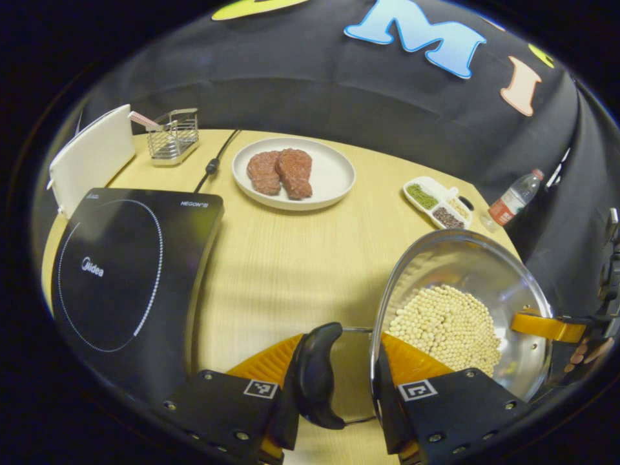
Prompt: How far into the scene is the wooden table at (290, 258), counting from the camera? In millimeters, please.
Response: 260

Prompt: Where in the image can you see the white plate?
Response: (332, 171)

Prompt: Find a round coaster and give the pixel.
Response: No round coaster in this image

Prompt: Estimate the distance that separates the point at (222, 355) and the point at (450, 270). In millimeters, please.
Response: 283

